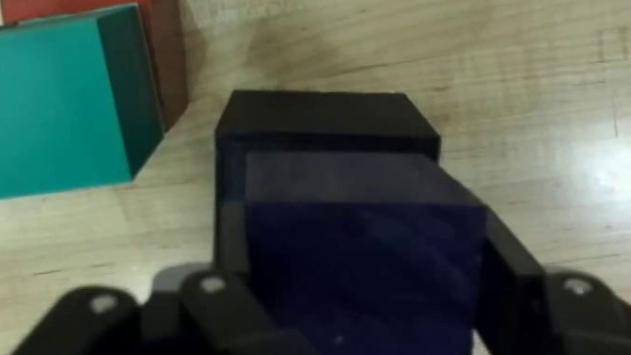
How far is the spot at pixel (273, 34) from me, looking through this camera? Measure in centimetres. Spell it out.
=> twenty-six centimetres
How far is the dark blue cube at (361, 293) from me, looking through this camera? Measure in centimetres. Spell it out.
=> fifteen centimetres
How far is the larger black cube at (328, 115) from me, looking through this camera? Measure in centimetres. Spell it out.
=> twenty-two centimetres
